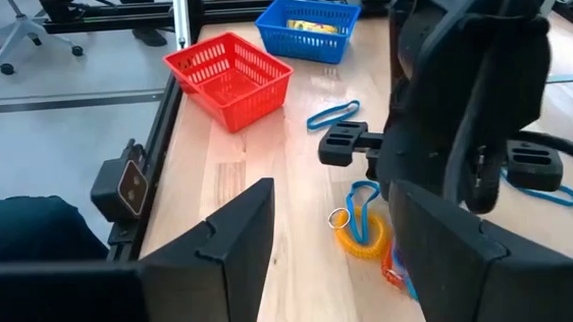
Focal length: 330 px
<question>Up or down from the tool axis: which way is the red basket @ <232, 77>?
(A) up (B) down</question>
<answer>B</answer>
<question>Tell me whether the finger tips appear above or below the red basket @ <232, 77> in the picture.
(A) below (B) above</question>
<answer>A</answer>
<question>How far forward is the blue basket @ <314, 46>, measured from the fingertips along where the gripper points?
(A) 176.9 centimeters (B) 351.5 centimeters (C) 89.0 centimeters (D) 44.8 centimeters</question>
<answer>D</answer>
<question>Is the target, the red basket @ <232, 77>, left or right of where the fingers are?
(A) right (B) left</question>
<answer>B</answer>
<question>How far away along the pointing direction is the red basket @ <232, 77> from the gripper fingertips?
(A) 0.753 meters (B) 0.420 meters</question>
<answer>B</answer>
